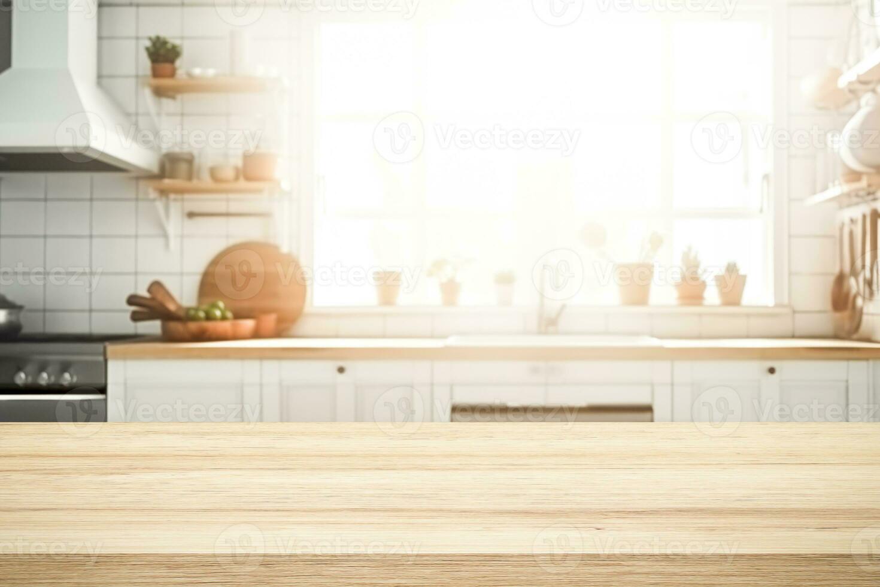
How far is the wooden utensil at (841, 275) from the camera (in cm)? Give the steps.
Opposite edges: (840, 226), (840, 313)
True size ≈ 36.6 cm
Size in the image = 313 - 226 = 87 px
Focal length ≈ 660 px
Distance from the camera = focal length × true size / size in the image = 660 × 36.6 / 87 = 277.7 cm
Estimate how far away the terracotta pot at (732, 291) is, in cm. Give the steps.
Opposite edges: (714, 278), (747, 278)
True size ≈ 14.2 cm
Size in the image = 747 - 714 = 33 px
Distance from the camera = focal length × true size / size in the image = 660 × 14.2 / 33 = 284.0 cm
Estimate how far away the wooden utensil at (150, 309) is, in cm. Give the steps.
Opposite edges: (130, 319), (180, 317)
True size ≈ 18.3 cm
Size in the image = √((180 - 130)² + (319 - 317)²) = 50 px
Distance from the camera = focal length × true size / size in the image = 660 × 18.3 / 50 = 241.6 cm
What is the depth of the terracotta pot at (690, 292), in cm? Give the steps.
Opposite edges: (675, 287), (706, 287)
True size ≈ 13.6 cm
Size in the image = 706 - 675 = 31 px
Distance from the camera = focal length × true size / size in the image = 660 × 13.6 / 31 = 289.5 cm
